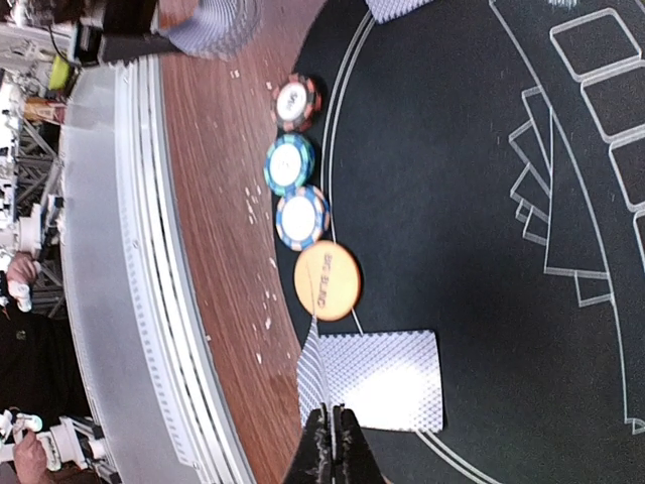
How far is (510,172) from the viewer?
0.15m

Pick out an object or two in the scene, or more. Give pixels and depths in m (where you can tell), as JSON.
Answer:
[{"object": "orange disc", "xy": [328, 277], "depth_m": 0.214}, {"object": "single card", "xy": [314, 368]}]

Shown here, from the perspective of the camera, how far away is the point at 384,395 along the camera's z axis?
19.1 centimetres

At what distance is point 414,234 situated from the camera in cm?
18.6

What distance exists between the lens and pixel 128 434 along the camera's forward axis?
17.41 inches

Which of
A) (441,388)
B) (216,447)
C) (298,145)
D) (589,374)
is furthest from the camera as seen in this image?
(216,447)

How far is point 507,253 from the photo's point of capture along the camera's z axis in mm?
157

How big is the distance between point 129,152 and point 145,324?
231 millimetres

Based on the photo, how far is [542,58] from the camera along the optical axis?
0.461 ft

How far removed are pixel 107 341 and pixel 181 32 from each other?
0.49 metres

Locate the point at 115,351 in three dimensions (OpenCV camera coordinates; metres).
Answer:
(-0.329, 0.173, 0.441)

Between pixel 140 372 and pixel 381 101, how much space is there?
0.43 meters

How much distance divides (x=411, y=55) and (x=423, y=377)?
0.624 ft

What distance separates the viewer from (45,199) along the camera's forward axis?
0.72 m

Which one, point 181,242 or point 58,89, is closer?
point 181,242

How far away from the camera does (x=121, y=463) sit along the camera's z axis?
1.617 ft

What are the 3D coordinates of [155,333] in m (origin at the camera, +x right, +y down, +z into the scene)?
(-0.198, 0.108, 0.351)
